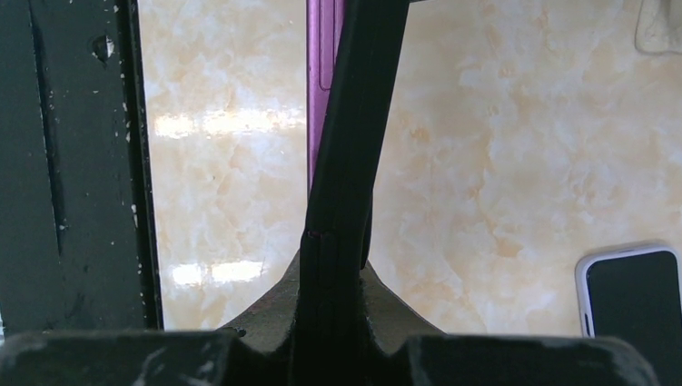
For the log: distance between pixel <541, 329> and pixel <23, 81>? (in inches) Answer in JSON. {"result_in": 17.5}
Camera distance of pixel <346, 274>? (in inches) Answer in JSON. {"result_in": 2.9}
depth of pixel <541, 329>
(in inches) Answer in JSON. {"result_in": 12.3}
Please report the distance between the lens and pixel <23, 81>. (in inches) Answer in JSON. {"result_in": 11.5}
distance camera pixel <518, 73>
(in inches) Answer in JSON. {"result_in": 11.6}
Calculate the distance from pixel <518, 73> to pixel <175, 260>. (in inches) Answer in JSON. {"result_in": 11.9}
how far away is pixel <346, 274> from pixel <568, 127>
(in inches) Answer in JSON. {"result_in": 11.4}
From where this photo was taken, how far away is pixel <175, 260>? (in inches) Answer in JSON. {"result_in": 12.3}
